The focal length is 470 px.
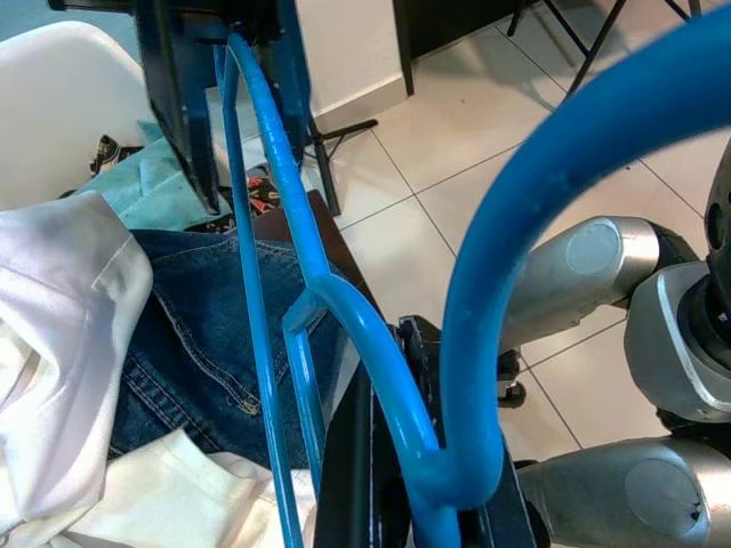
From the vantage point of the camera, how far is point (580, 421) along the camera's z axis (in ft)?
3.06

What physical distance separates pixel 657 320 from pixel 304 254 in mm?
318

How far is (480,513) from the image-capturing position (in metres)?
0.06

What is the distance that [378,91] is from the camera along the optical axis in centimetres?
128.8

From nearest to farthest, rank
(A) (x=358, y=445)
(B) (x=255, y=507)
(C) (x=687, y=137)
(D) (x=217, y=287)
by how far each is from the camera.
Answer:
(C) (x=687, y=137) < (A) (x=358, y=445) < (B) (x=255, y=507) < (D) (x=217, y=287)

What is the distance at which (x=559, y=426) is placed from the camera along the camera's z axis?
94.0 cm

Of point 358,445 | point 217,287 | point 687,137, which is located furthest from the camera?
point 217,287

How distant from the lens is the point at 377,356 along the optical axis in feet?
0.23

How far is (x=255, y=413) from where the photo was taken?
0.26 metres

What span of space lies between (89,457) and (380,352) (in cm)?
21.1

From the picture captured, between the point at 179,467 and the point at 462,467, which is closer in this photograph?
the point at 462,467

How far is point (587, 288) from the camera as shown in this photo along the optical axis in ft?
1.30

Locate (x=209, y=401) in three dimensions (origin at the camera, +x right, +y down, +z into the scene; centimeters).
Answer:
(-8.9, 7.2, 25.9)

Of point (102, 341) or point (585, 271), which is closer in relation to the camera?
point (102, 341)

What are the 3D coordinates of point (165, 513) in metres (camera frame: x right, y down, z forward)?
(-0.099, 0.117, 0.225)

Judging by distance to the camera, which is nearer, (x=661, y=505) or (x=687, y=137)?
(x=687, y=137)

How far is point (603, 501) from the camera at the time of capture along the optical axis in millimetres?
366

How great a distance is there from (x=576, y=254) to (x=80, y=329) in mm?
370

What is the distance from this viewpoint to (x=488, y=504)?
63 mm

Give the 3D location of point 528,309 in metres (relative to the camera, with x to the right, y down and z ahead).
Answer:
(0.160, 0.038, 0.467)

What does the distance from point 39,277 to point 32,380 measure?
0.168ft
